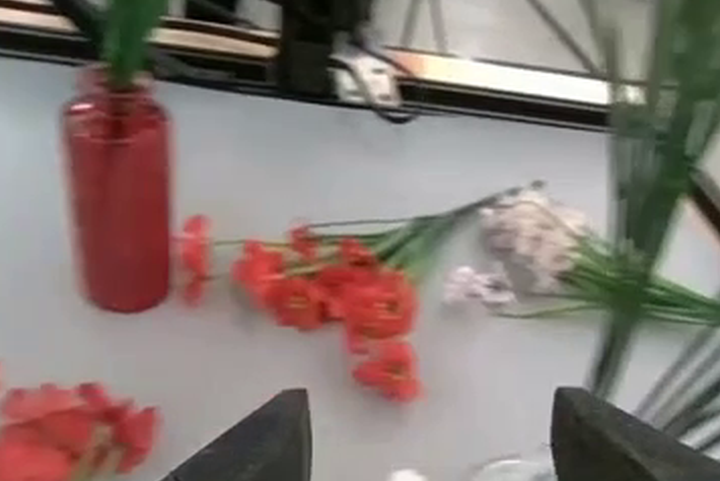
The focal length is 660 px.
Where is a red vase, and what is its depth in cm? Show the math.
Position in the image: (112, 120)
Opposite edges: (70, 192), (169, 188)
Span in pixels = √((169 − 70)² + (192 − 188)²) = 99 px
Physical span ≈ 4.8 cm
Distance from the camera = focal length × physical span / span in pixels = 660 × 4.8 / 99 = 32.0 cm
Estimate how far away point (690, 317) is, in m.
0.48
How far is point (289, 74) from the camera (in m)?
0.58
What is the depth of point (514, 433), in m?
0.37
